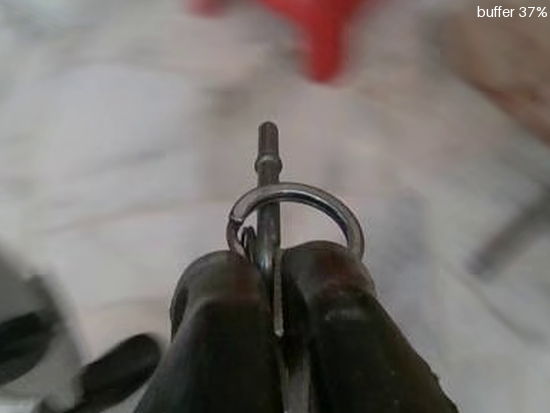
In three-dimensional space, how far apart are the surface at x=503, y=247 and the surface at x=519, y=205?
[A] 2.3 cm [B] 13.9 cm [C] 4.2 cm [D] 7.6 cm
[D]
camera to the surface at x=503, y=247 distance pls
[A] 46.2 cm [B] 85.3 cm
[B]
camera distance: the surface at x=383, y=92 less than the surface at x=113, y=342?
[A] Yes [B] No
[B]
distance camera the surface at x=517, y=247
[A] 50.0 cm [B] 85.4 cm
[B]
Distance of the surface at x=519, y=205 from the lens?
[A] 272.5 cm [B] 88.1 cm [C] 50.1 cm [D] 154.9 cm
[B]
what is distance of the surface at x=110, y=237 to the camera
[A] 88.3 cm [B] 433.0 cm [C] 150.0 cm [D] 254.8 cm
[A]
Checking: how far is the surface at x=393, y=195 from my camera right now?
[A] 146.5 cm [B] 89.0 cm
[B]
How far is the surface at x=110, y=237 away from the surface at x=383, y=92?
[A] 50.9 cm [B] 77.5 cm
[A]
